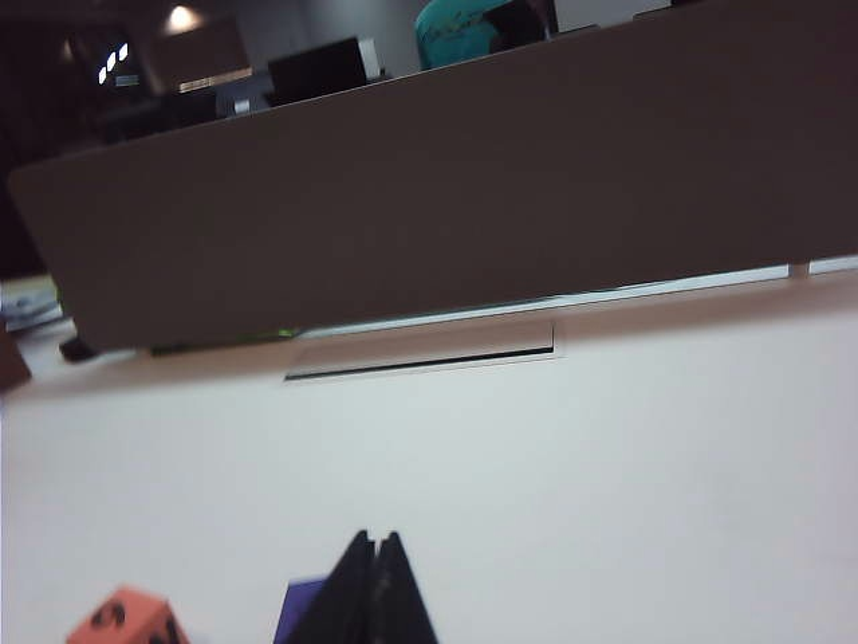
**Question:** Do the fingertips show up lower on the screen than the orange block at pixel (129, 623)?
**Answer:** No.

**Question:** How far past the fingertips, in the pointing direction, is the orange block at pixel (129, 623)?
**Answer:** ~0.180 m.

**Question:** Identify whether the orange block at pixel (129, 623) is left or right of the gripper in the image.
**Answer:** Left.

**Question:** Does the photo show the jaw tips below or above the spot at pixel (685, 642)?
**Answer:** Above.

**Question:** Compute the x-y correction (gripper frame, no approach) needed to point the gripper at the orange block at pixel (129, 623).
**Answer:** 0.204 m left / 0.311 m down.

